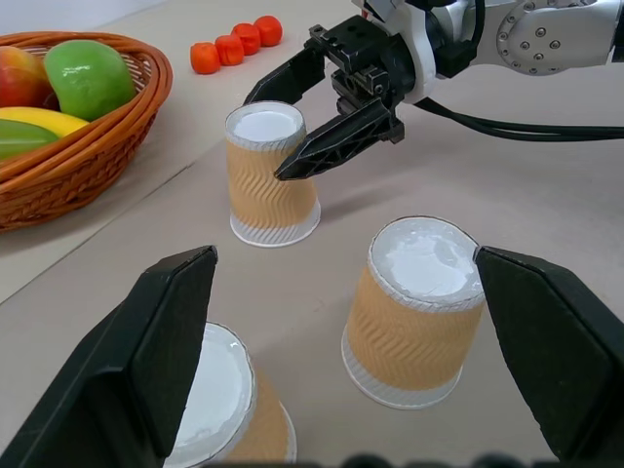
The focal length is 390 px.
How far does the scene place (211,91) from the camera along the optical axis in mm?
450

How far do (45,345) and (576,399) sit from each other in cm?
27.1

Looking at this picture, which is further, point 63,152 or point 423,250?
point 63,152

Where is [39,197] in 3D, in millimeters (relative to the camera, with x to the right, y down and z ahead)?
(-192, -26, 266)

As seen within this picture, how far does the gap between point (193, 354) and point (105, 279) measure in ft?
0.71

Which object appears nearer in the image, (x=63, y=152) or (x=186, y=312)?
(x=186, y=312)

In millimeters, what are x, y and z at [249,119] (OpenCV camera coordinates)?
(-43, -78, 259)

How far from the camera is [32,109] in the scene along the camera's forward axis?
0.32 metres

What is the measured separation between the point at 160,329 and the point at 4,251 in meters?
0.30

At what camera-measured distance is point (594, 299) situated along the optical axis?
69 millimetres

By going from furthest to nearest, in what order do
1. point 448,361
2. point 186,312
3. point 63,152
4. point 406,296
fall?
1. point 63,152
2. point 448,361
3. point 406,296
4. point 186,312

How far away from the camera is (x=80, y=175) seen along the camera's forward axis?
268 mm

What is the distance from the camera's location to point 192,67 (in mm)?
479

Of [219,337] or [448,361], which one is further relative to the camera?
[448,361]

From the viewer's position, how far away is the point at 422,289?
6.65 inches

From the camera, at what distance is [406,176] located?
0.34m

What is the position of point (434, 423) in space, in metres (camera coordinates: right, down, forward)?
(0.064, 0.100, 0.201)

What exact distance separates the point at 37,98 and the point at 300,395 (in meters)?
0.35

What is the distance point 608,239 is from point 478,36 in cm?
18.3

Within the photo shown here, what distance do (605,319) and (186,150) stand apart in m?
0.36

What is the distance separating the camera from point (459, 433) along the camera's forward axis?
0.20 meters

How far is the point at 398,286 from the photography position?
0.559 ft

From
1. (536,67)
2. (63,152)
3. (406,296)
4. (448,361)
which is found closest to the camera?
(406,296)
